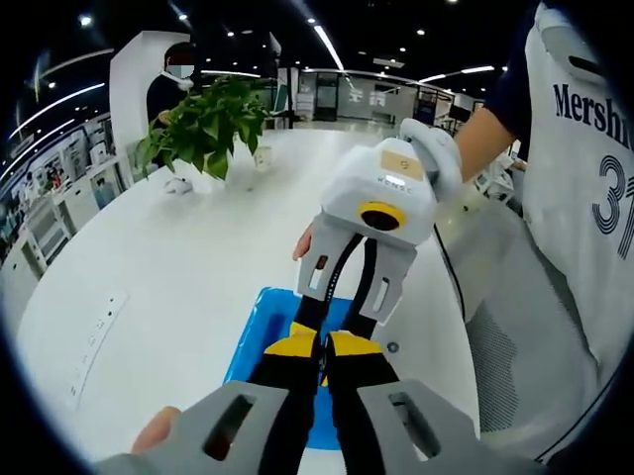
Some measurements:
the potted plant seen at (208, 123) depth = 0.368 meters
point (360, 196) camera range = 0.109 meters
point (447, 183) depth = 0.110 meters
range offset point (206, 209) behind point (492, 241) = 0.200 meters
